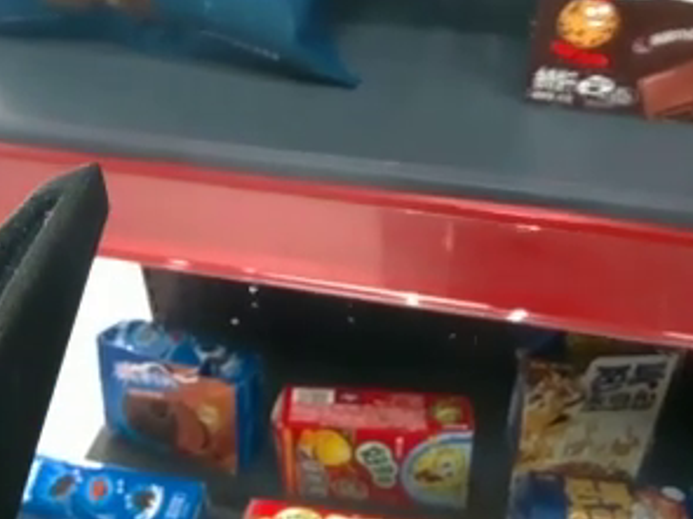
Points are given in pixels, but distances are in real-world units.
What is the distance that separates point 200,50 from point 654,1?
0.20 meters

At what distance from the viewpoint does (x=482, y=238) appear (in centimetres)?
28.0

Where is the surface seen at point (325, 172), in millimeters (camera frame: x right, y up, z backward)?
(-8, 33, -292)

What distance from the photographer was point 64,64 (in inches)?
14.19

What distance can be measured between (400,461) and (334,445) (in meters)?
0.05

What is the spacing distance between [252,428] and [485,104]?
42.6 centimetres

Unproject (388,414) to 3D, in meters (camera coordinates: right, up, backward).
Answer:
(0.034, -0.124, -0.619)

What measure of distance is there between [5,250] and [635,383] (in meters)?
0.57

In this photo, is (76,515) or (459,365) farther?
(459,365)

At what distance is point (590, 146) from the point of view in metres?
0.30

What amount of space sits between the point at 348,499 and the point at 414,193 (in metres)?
0.42

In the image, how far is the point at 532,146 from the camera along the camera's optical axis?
30.2 centimetres

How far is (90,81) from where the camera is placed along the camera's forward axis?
1.139 ft

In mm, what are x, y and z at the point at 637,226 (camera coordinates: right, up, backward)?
(102, 12, -270)

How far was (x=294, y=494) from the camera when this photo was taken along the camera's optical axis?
25.67 inches

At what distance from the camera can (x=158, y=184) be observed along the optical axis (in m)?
0.31

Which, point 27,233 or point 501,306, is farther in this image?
point 501,306

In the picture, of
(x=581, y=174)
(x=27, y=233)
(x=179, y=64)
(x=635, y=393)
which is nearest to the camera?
(x=27, y=233)

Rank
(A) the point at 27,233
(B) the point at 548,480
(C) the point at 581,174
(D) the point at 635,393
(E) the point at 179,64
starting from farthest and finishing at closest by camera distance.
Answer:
(D) the point at 635,393 > (B) the point at 548,480 > (E) the point at 179,64 > (C) the point at 581,174 > (A) the point at 27,233

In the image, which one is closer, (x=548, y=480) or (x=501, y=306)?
(x=501, y=306)

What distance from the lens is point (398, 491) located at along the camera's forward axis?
2.091 feet

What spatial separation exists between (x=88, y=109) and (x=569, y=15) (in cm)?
20.3

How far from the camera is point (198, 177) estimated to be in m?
0.30
